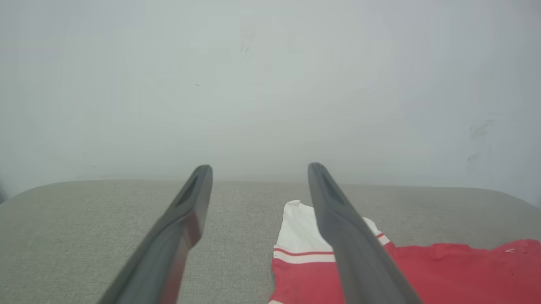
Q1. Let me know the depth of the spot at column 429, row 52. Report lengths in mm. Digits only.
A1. 615

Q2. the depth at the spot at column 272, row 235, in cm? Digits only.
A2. 34.8

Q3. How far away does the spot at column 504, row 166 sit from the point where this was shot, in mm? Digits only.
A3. 796

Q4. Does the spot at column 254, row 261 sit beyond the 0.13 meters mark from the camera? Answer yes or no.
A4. Yes

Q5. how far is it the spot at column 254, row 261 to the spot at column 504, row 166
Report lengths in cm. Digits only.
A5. 96.0

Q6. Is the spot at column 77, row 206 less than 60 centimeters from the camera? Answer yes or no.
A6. Yes

